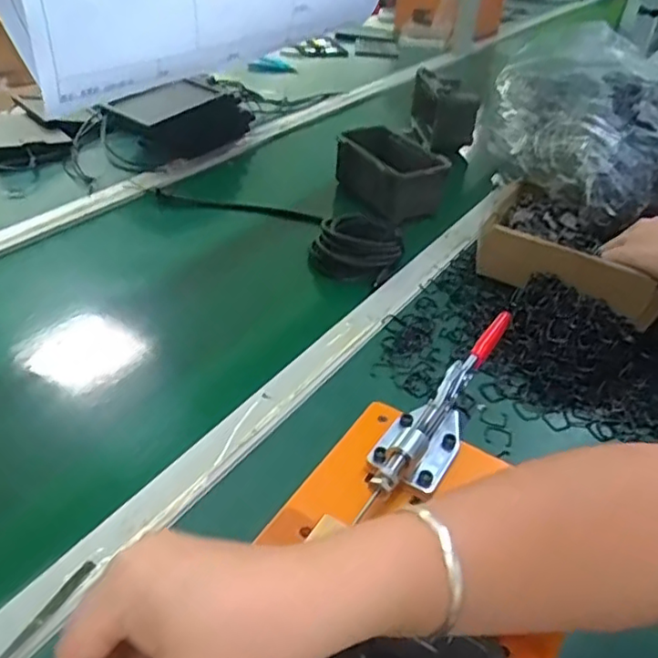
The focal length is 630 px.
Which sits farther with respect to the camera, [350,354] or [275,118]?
[275,118]

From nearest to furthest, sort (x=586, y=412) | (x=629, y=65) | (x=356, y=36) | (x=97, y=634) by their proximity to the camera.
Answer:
1. (x=97, y=634)
2. (x=586, y=412)
3. (x=629, y=65)
4. (x=356, y=36)

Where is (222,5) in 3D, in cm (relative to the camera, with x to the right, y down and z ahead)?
(-5.9, -17.8, 34.5)

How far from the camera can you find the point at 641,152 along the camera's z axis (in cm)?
77.3

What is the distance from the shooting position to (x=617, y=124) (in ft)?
2.601

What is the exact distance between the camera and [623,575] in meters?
0.295

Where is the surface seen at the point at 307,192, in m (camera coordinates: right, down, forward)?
(-0.039, -0.246, 1.128)

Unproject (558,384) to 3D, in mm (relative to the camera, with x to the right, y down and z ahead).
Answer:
(226, 54, 616)

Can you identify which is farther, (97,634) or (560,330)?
(560,330)

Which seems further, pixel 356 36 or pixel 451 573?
pixel 356 36

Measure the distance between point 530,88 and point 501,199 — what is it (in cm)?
18.8

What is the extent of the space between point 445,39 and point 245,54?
1.217 meters

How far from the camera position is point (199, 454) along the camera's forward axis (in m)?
0.522

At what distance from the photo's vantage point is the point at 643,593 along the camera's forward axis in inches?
11.66

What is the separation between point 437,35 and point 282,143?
24.34 inches

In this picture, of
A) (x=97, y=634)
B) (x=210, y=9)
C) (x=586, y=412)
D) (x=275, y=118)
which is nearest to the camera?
(x=97, y=634)

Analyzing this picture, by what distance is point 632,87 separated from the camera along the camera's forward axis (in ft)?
2.708

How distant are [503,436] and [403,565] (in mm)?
336

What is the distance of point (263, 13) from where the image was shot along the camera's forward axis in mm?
375

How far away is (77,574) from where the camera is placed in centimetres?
43.7

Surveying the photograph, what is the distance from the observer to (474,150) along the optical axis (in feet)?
3.399

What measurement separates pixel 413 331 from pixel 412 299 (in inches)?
2.31

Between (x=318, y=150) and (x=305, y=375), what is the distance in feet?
1.984
